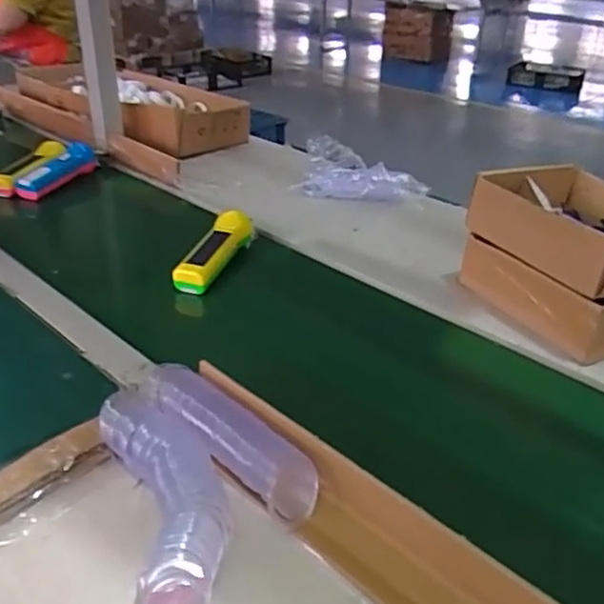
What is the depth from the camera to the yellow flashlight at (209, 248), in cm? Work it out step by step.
Opposite edges: (246, 214), (182, 292)
Real span parallel to the image plane ≈ 13.3 cm
Span in pixels = √((246 - 182)² + (292 - 214)²) = 101 px
Focal length ≈ 620 px
Distance = focal length × real span / span in pixels = 620 × 13.3 / 101 = 81.6 cm
